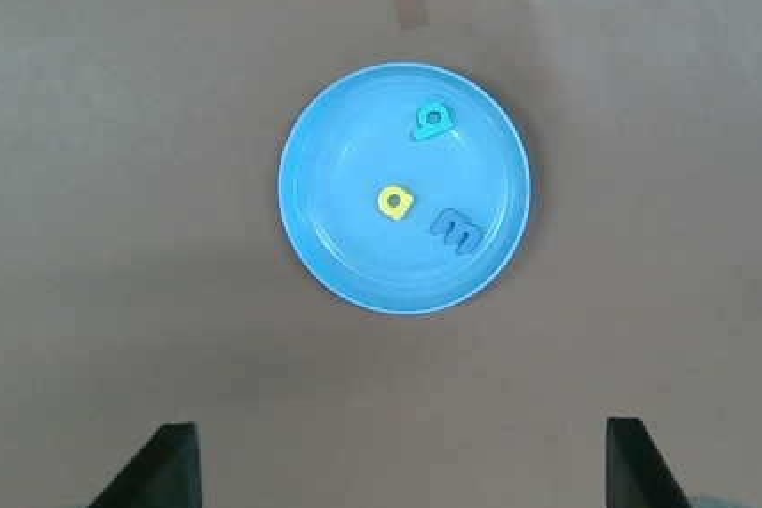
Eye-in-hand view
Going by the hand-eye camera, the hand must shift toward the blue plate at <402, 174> up.
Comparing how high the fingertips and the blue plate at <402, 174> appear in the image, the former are lower.
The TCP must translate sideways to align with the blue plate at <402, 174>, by 28 mm to the left.
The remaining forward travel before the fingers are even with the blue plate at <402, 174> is 394 mm.
